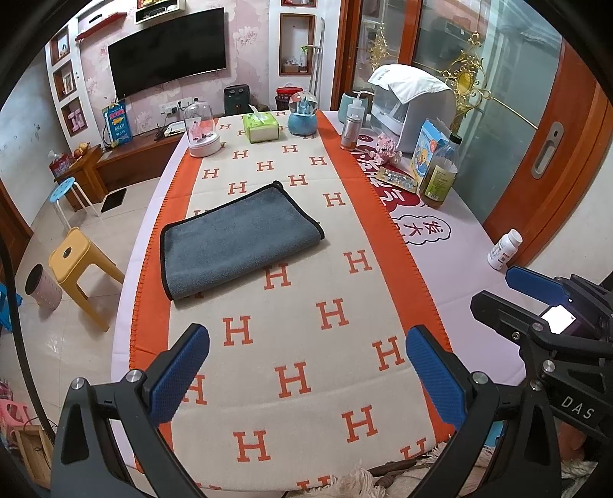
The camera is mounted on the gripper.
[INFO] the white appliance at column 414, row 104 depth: 528 mm.
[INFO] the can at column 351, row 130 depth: 627 mm.
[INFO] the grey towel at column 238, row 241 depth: 423 mm.
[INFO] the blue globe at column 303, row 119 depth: 677 mm.
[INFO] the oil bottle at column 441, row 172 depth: 462 mm.
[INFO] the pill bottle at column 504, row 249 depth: 389 mm.
